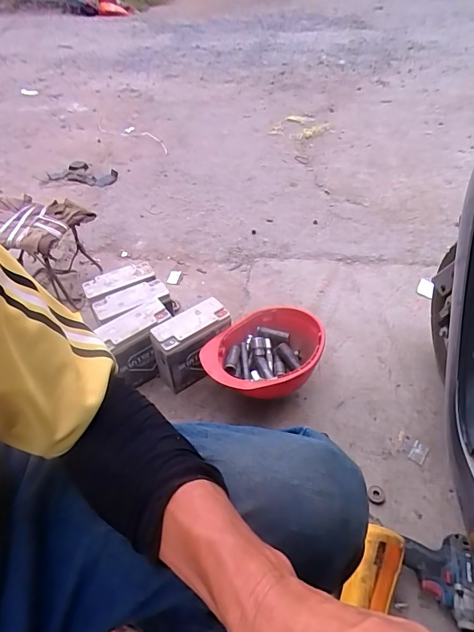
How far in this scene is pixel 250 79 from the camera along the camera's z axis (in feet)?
7.232

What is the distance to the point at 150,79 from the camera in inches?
87.20

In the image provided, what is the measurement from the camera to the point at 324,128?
6.500ft

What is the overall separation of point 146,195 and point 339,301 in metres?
0.853

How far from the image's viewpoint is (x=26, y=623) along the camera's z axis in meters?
0.327

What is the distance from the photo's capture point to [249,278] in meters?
1.188

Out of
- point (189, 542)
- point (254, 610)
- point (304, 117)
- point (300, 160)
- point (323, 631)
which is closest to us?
point (323, 631)

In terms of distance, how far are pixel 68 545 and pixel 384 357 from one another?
2.625 feet

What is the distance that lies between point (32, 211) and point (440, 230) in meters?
1.250

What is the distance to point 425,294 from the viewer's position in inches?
43.94

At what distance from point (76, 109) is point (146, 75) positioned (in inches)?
20.80

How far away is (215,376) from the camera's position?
0.778 metres

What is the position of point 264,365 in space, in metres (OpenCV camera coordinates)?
(0.062, 0.113, 0.897)

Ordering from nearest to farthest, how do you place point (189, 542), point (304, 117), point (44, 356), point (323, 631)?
point (323, 631) → point (189, 542) → point (44, 356) → point (304, 117)

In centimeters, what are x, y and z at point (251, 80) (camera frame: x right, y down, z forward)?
(8.3, -130.3, 218.3)

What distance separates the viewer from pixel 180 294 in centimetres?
113.9

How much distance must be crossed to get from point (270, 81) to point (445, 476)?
7.391 feet

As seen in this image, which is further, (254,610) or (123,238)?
(123,238)

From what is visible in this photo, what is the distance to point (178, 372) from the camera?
883mm

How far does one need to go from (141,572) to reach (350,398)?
0.644 meters

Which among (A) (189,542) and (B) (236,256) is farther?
(B) (236,256)

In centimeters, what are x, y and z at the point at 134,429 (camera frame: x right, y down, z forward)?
(-8.7, 9.7, 33.6)

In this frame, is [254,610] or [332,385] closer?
[254,610]
